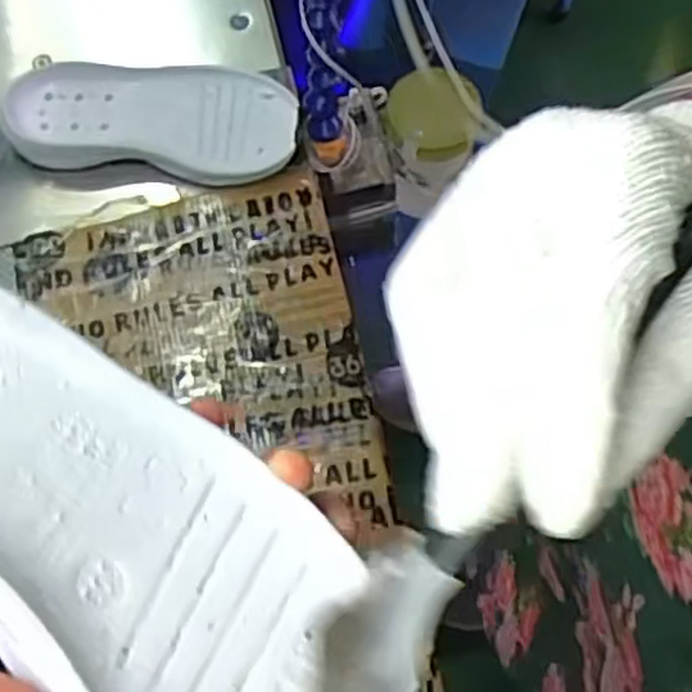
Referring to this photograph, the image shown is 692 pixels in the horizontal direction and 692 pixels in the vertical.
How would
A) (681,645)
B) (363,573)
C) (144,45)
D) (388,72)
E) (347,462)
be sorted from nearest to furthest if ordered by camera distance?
(363,573)
(681,645)
(347,462)
(388,72)
(144,45)

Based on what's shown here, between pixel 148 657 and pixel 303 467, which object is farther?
pixel 303 467

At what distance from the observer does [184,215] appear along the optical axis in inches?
24.09

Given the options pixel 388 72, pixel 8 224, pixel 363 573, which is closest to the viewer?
pixel 363 573

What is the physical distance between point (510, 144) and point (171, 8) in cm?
166.8

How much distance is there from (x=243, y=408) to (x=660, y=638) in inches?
11.23

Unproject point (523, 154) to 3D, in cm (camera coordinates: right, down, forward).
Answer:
(4.7, -5.1, 22.8)

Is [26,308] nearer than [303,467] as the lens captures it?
Yes

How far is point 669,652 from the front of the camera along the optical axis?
0.385m

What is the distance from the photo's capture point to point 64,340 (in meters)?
0.236

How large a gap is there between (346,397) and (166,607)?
1.126 feet

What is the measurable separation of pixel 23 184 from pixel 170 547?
47.3 centimetres

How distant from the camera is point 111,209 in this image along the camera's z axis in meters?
0.618

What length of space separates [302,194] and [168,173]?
9.8 centimetres

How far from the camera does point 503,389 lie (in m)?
0.213

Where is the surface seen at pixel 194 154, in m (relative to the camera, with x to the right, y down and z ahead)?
(-0.108, -0.137, 0.610)

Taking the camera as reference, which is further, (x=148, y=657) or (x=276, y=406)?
(x=276, y=406)

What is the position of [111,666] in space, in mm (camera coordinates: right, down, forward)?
(-57, 78, 215)

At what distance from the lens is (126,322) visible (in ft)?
1.932

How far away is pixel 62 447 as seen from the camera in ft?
0.761

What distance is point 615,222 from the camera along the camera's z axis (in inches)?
7.90

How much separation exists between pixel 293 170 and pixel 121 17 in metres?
1.266

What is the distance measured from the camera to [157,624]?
0.746 ft
